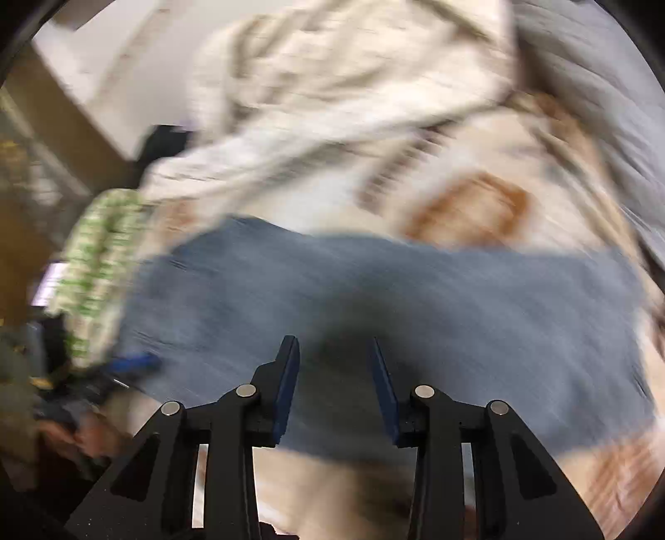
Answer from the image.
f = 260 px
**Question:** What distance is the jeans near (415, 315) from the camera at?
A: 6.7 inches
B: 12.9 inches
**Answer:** A

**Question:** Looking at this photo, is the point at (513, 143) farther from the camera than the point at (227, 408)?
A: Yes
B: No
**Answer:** A

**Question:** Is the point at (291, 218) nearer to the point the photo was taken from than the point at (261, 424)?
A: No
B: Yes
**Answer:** A

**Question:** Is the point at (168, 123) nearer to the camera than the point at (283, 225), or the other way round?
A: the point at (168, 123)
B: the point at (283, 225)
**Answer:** B

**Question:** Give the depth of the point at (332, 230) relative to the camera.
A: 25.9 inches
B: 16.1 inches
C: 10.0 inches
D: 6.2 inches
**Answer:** C

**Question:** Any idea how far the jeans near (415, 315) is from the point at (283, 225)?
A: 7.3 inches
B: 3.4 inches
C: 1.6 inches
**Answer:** A

